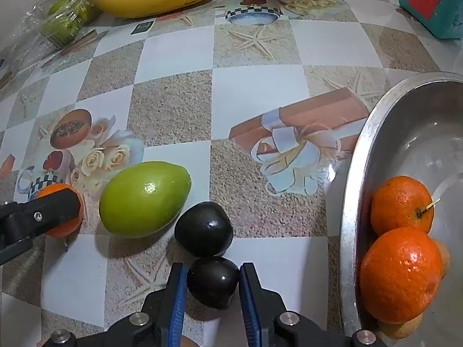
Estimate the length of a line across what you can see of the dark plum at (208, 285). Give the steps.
Physical size ≈ 2.6 cm
Endpoints: (201, 304), (221, 256)
Size in pixels = √((221 - 201)² + (304 - 256)²) = 52 px
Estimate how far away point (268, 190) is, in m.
0.143
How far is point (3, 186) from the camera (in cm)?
21.3
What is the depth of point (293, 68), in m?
0.160
